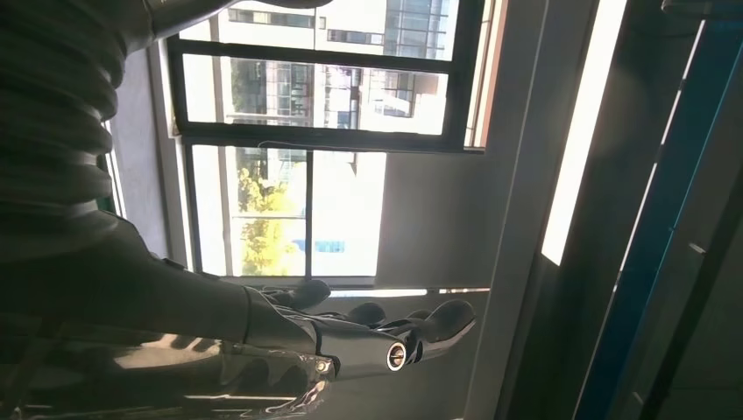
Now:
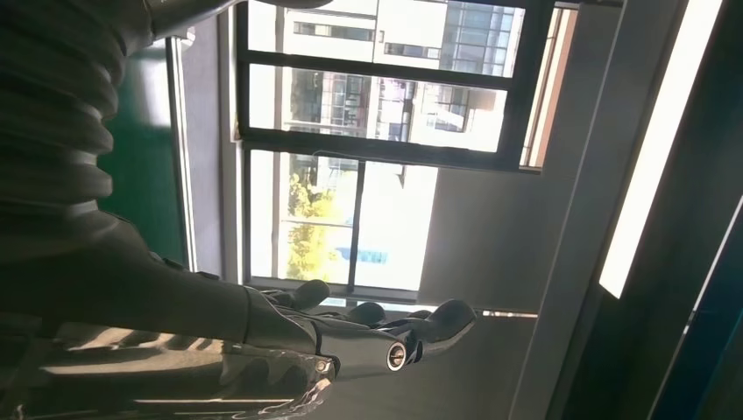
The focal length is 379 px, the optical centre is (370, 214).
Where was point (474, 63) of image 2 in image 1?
[417, 48]
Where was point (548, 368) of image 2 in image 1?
[503, 337]
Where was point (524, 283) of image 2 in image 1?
[475, 259]
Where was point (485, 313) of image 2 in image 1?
[442, 291]
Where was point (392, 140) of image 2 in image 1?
[341, 128]
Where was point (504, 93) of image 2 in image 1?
[445, 76]
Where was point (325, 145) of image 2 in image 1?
[271, 136]
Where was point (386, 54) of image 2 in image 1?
[329, 41]
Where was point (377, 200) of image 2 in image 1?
[328, 189]
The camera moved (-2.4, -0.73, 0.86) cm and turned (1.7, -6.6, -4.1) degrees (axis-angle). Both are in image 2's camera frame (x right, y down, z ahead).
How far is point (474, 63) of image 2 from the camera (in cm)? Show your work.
In image 1: (417, 48)
Lens distortion: small
Without the rotation = (417, 48) rotated by (-1.7, 6.6, 4.1) degrees = (473, 63)
Parallax in x = 473 − 474 = -1 px, too small to triangulate
Depth by eye ≈ 242.8 cm
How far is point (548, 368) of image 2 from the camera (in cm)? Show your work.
In image 1: (503, 337)
Lens distortion: small
Without the rotation = (503, 337) rotated by (-1.7, 6.6, 4.1) degrees = (546, 367)
Parallax in x = 546 − 548 = -2 px, too small to triangulate
Depth by eye ≈ 268.6 cm
